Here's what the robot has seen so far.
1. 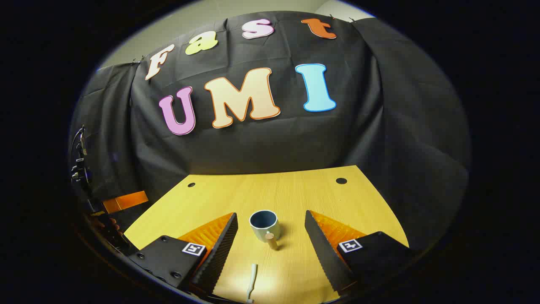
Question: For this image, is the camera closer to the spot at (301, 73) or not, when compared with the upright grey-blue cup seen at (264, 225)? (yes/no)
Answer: No

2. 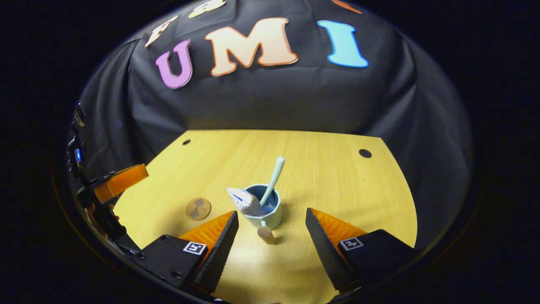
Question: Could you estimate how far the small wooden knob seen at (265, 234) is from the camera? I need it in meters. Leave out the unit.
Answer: 0.166

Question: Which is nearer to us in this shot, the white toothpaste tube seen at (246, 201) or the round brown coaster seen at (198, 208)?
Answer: white toothpaste tube

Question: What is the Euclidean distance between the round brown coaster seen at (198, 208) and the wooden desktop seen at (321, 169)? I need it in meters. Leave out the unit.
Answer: 0.381

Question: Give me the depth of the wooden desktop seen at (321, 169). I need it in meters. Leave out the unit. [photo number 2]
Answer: 0.389

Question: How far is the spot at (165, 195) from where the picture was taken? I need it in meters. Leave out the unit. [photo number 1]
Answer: 0.598

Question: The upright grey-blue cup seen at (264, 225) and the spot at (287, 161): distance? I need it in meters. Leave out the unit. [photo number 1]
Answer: 0.435

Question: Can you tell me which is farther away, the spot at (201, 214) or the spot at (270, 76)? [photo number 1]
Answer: spot at (270, 76)

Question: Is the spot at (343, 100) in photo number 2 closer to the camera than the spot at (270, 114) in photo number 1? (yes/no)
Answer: Yes

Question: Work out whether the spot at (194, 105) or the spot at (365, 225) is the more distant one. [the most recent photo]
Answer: spot at (194, 105)

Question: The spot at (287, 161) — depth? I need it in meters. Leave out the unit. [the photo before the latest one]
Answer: 0.741

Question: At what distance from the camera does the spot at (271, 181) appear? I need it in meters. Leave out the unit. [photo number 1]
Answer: 0.664

